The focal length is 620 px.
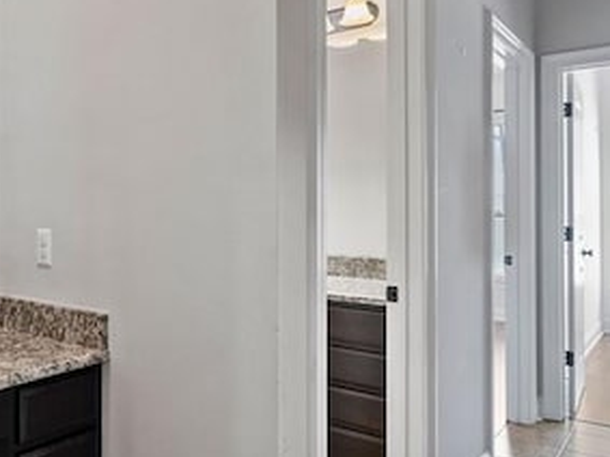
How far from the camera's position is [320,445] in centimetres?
161

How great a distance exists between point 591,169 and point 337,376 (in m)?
4.83

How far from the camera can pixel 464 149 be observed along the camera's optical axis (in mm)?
2803

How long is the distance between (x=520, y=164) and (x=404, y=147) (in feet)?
6.13

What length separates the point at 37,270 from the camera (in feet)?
6.15

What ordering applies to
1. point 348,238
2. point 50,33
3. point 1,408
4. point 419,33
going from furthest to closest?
point 348,238 > point 419,33 > point 50,33 > point 1,408

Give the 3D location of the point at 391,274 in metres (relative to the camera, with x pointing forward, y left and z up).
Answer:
(2.37, -0.29, -0.16)

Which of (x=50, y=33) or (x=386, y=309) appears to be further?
(x=386, y=309)

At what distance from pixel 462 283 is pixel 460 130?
2.06 feet

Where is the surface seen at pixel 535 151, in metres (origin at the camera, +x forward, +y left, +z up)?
(4.05, -1.31, 0.46)

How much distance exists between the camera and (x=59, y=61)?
181 centimetres

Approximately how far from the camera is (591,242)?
6.62 meters

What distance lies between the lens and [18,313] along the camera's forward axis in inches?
74.7

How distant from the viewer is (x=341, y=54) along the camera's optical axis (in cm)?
345

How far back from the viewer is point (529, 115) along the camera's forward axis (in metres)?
4.00

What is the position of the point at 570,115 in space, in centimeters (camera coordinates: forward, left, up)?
(423, -156, 71)

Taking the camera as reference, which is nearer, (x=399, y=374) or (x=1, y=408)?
(x=1, y=408)

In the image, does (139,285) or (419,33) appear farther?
(419,33)

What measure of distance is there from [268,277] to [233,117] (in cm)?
39

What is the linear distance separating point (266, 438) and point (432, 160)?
4.03ft

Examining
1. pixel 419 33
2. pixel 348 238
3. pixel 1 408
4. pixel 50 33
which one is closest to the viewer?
pixel 1 408

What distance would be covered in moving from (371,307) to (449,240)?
40 centimetres

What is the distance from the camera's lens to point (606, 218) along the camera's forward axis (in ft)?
23.1
